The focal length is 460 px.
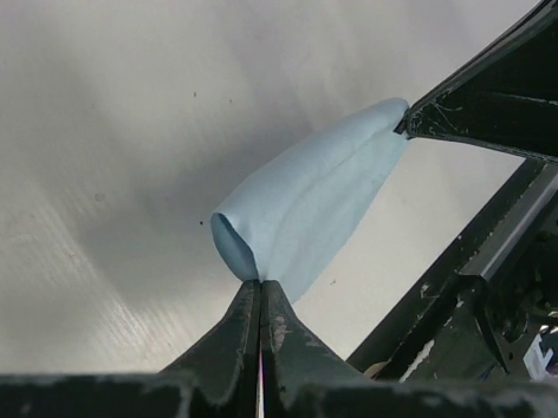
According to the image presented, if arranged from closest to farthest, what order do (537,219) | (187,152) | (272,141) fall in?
(187,152)
(272,141)
(537,219)

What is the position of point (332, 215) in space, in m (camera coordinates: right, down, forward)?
(0.021, 0.003, 0.185)

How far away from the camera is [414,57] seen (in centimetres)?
33.8

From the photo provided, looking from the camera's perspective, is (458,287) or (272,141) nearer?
(272,141)

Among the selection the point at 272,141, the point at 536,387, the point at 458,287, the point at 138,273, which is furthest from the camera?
the point at 458,287

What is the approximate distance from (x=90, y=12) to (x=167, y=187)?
3.21 inches

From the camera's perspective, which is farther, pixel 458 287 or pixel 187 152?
pixel 458 287

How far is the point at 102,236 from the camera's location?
19.2cm

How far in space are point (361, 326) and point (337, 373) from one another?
0.214 m

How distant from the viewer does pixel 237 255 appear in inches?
5.72

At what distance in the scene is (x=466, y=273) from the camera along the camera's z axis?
36.4cm

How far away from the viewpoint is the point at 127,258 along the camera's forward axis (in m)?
0.198

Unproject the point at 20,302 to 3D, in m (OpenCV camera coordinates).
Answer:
(-0.099, 0.036, 0.171)

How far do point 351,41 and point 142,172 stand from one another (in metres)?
0.168

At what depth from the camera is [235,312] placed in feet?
0.361

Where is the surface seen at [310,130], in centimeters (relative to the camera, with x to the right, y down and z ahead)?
(1.8, -4.5, 27.0)

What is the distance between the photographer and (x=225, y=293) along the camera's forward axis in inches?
8.87

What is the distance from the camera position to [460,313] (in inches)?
13.36

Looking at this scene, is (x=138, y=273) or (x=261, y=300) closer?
(x=261, y=300)

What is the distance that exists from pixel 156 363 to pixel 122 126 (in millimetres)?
106

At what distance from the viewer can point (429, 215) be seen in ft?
1.094

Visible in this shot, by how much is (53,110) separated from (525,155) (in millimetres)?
200

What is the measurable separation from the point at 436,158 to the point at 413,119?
130 millimetres
